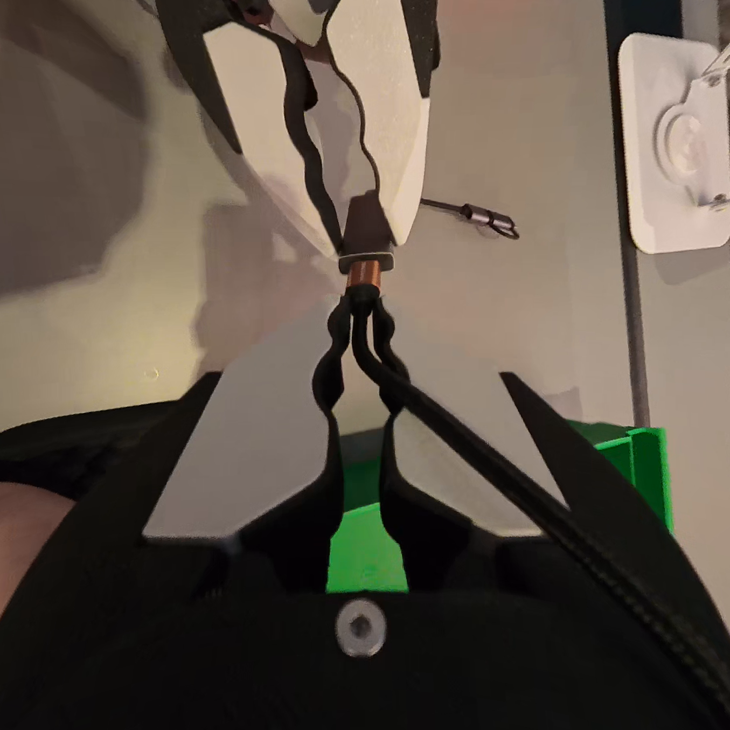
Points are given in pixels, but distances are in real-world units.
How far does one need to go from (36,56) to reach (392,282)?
28.1 centimetres

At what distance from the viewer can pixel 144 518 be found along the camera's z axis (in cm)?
6.9

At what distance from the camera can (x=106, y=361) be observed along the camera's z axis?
293mm

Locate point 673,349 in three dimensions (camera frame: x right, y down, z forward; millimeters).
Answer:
(346, -22, 486)

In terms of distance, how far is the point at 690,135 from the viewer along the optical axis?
0.446 meters

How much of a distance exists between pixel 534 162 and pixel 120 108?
1.138 ft

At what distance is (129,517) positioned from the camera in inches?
2.72

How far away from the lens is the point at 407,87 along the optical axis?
0.141m

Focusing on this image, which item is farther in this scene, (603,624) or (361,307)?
(361,307)

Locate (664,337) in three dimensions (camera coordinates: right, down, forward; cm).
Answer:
(33.3, -3.6, 47.9)

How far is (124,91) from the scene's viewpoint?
275 millimetres

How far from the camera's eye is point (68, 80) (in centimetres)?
26.4

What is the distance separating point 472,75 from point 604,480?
40.5 centimetres

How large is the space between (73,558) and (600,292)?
1.585 feet

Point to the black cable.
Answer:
(494,479)

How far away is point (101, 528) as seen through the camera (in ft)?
0.222

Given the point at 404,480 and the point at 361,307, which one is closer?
the point at 404,480
